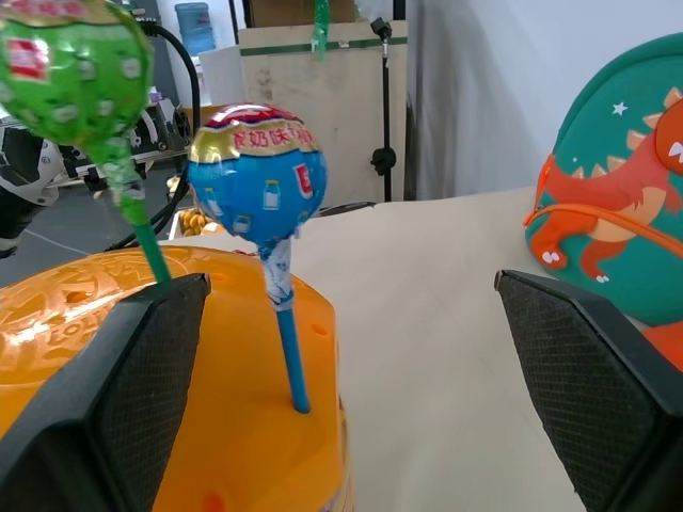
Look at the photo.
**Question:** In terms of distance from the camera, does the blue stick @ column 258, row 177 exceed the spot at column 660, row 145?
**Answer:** No.

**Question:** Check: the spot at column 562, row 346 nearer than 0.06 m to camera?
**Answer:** No.

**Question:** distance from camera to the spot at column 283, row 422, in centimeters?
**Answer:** 10

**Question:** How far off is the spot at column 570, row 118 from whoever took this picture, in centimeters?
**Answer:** 48

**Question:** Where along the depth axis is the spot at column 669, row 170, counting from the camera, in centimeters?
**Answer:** 40

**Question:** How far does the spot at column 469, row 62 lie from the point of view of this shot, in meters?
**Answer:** 1.03

